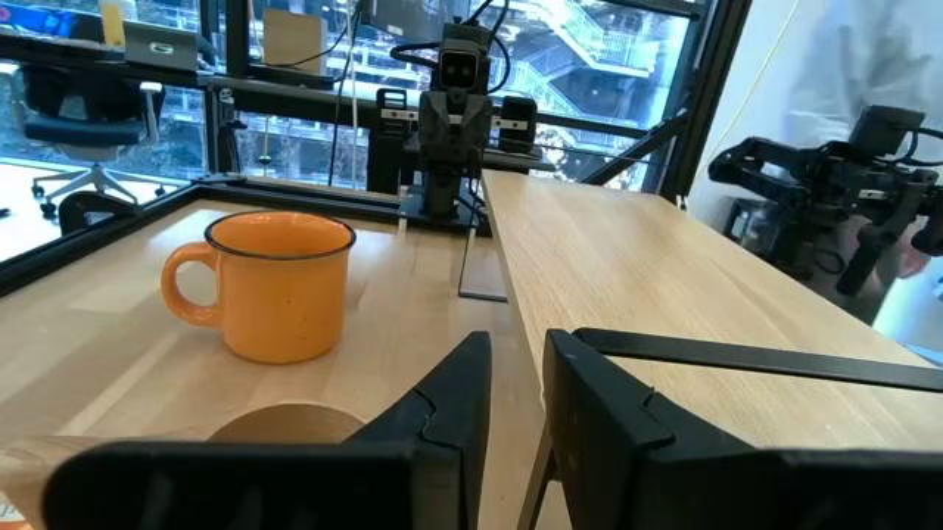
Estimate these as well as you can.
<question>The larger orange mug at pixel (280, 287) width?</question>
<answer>The true width of the larger orange mug at pixel (280, 287) is 13.9 cm.</answer>
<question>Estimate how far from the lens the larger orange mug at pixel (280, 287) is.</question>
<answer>The larger orange mug at pixel (280, 287) sits 35.0 cm from the camera.</answer>
